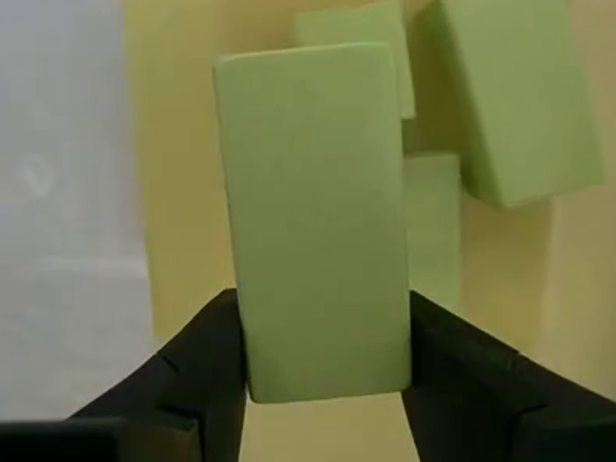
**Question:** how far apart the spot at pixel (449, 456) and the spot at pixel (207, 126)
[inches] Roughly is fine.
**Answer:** 5

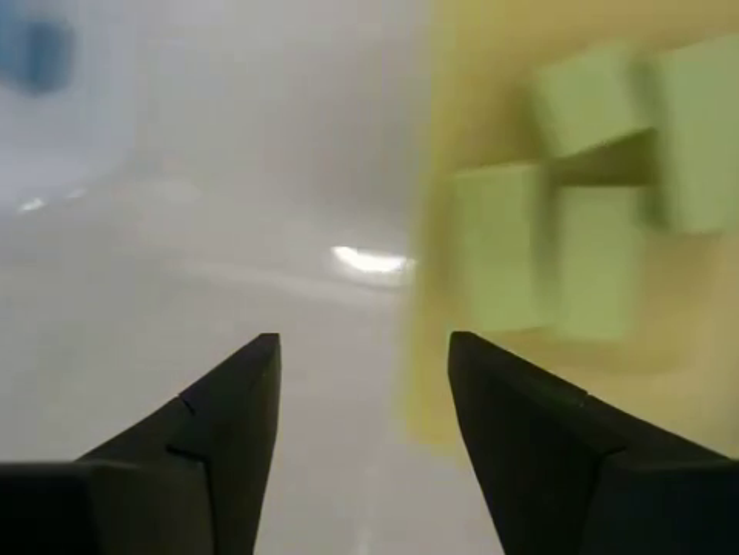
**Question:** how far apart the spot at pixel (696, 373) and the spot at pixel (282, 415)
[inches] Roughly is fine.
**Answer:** 7

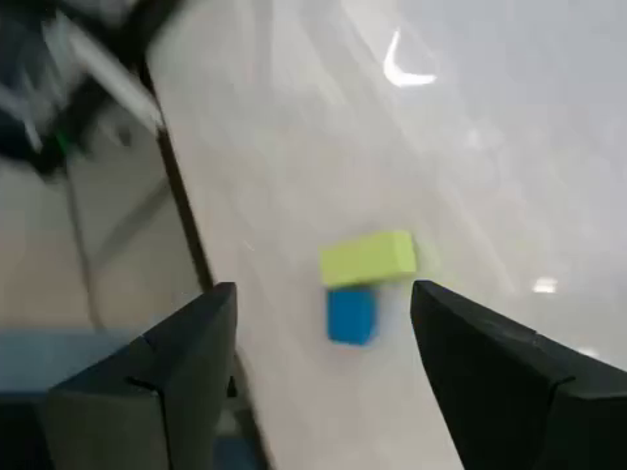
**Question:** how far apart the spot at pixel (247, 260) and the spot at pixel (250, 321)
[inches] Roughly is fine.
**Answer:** 2

